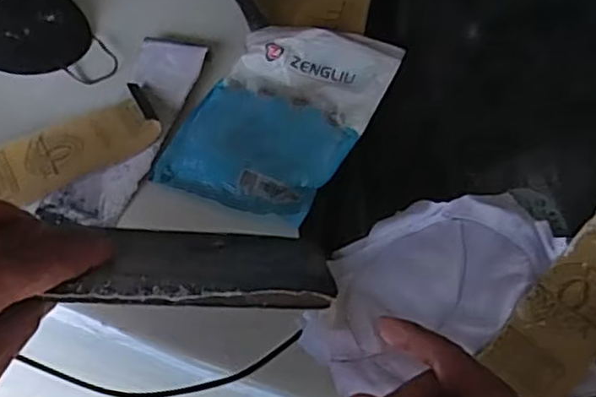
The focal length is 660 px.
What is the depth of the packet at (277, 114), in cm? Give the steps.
Edges: (153, 179), (403, 52)
Real size: about 26.3 cm
Size in pixels = sqrt((403 - 153)^2 + (179 - 52)^2) = 280 px
Depth = focal length * real size / size in pixels = 660 * 26.3 / 280 = 62.0 cm
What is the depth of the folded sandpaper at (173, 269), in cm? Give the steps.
Edges: (45, 293), (329, 304)
Real size: about 17.8 cm
Size in pixels = sqrt((329 - 45)^2 + (304 - 293)^2) = 284 px
Depth = focal length * real size / size in pixels = 660 * 17.8 / 284 = 41.4 cm
